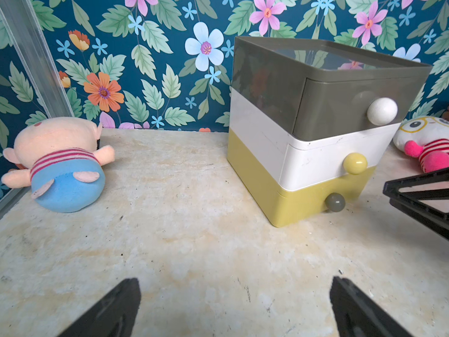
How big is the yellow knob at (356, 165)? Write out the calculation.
True span ≈ 2.8 cm
Edge pixels: (350, 153), (360, 173)
Apparent span = sqrt((360 - 350)^2 + (173 - 153)^2) = 22 px
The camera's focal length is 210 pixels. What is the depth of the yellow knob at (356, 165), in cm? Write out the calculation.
Depth = focal length * true span / apparent span = 210 * 2.8 / 22 = 26.7 cm
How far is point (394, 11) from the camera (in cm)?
46.1
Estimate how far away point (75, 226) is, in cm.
29.6
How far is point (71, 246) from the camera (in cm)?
27.3
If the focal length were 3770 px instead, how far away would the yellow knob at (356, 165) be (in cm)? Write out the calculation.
Depth = focal length * true span / apparent span = 3770 * 2.8 / 22 = 479.8 cm
